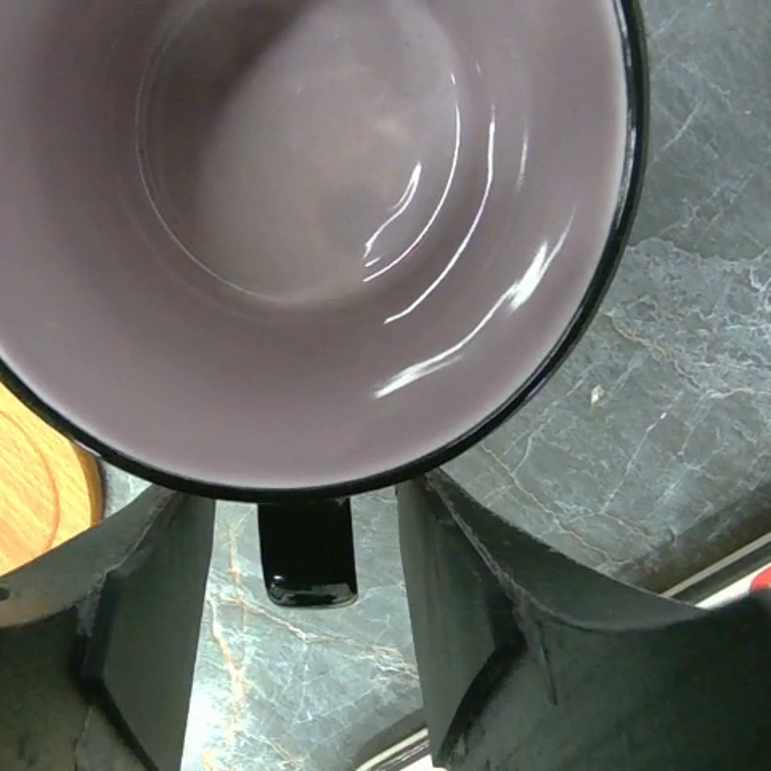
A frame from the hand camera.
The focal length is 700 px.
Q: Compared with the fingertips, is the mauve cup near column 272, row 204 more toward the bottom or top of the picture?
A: top
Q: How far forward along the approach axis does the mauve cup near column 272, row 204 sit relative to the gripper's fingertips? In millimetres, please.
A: 31 millimetres
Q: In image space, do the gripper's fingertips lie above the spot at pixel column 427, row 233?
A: no
